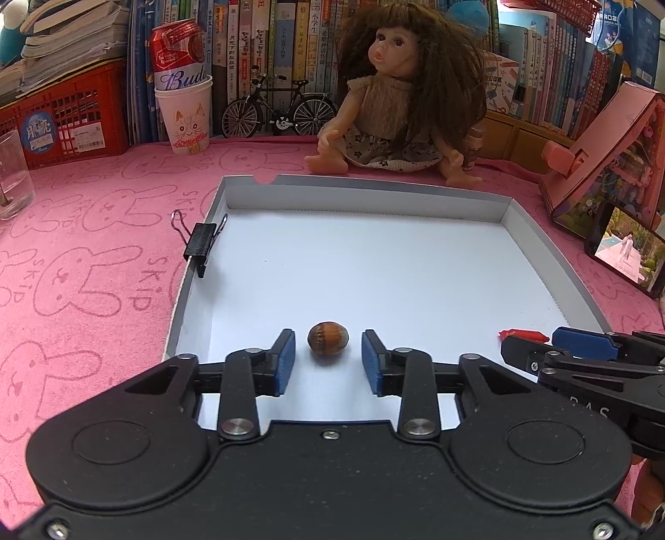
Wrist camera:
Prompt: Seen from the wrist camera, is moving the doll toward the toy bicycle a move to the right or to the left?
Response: left

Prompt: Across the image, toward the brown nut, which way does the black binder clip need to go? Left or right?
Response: right

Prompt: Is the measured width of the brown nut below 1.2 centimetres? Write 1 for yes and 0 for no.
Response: 0

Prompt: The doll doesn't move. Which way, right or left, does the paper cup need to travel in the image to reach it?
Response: right

